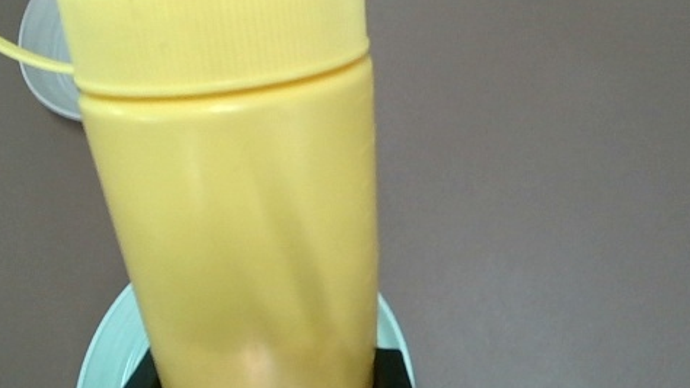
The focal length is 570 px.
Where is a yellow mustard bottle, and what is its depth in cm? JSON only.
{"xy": [220, 45], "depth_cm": 8.1}
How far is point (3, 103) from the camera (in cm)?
46.7
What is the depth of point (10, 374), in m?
0.374
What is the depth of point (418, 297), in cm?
34.2
